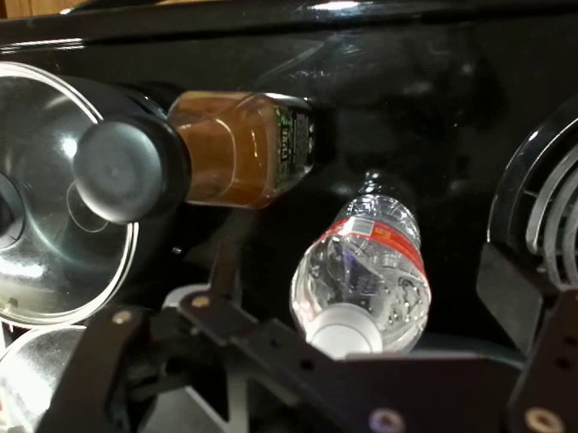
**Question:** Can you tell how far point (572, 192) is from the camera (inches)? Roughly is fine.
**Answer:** It's roughly 12 in from the lens.

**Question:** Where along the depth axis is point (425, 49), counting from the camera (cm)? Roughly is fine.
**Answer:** Close to 33 cm.

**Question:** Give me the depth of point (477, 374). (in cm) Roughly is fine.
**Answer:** Estimated at 9 cm.

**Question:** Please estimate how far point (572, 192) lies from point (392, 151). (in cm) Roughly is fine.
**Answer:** Best guess: 13 cm.

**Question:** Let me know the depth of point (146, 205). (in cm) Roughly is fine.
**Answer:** Point (146, 205) sits about 15 cm away.

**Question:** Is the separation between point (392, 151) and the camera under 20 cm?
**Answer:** No.

